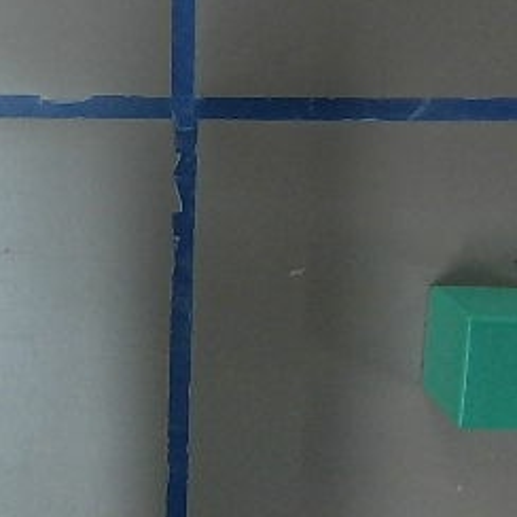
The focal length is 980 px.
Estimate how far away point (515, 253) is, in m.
0.45
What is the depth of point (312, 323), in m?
0.45
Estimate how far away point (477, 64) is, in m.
0.43
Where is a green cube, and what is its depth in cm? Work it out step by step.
Position in the image: (503, 344)
Edge pixels: (499, 429), (506, 290)
Size in pixels = √((506 - 499)² + (429 - 290)²) = 139 px
Real size ≈ 6.2 cm
Distance = focal length · real size / size in pixels = 980 · 6.2 / 139 = 43.7 cm
